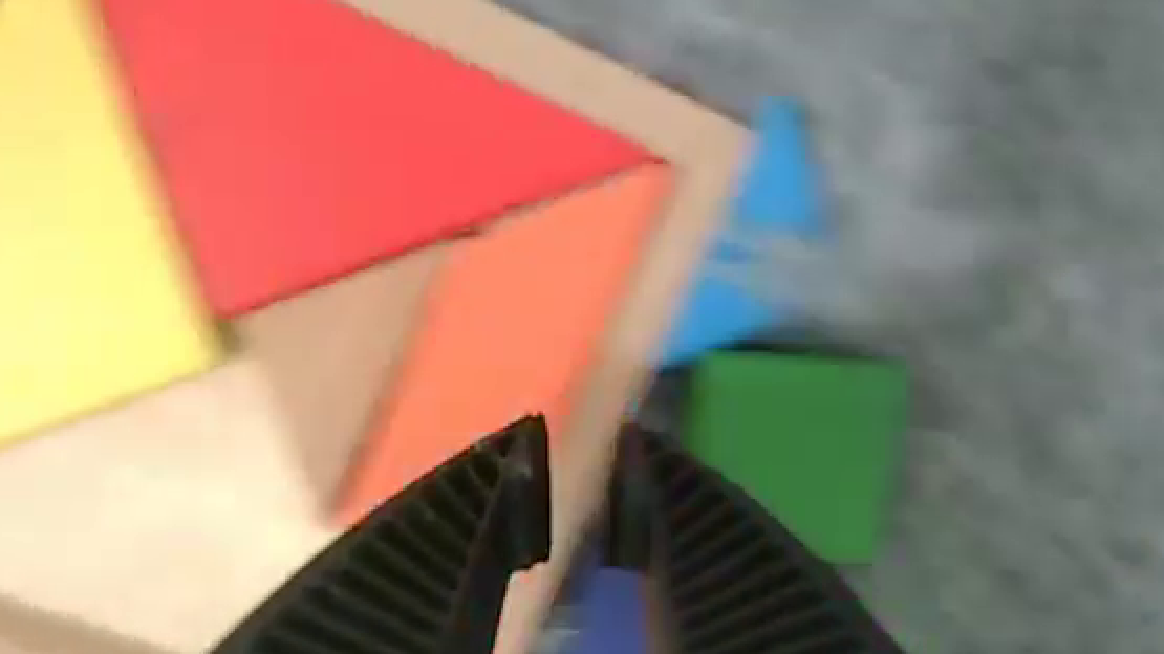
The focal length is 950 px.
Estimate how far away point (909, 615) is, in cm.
17.2
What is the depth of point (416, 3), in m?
0.146
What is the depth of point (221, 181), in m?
0.141
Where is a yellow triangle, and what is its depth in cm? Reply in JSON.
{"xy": [66, 302], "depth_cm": 13.9}
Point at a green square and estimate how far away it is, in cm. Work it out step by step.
Location: (802, 428)
Endpoints: (687, 437), (895, 466)
Size in pixels = √((895 − 687)² + (466 − 437)²) = 210 px
True size ≈ 3.6 cm
Distance = focal length × true size / size in pixels = 950 × 3.6 / 210 = 16.3 cm
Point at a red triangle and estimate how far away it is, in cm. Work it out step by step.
Location: (321, 141)
Endpoints: (211, 303), (352, 12)
Size in pixels = √((352 − 211)² + (303 − 12)²) = 323 px
True size ≈ 4.8 cm
Distance = focal length × true size / size in pixels = 950 × 4.8 / 323 = 14.1 cm
